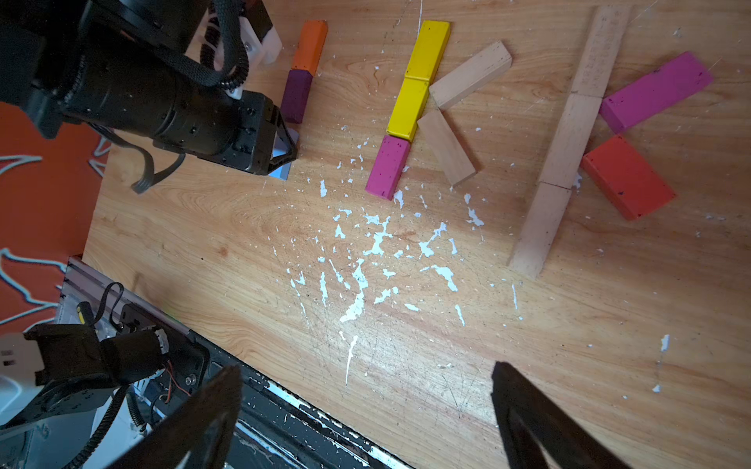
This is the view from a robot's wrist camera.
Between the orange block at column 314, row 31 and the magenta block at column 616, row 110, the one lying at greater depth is the orange block.
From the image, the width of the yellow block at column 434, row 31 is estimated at 3.1 cm.
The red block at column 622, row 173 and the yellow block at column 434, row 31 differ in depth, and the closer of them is the red block.
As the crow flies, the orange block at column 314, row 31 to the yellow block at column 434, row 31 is 15.7 cm.
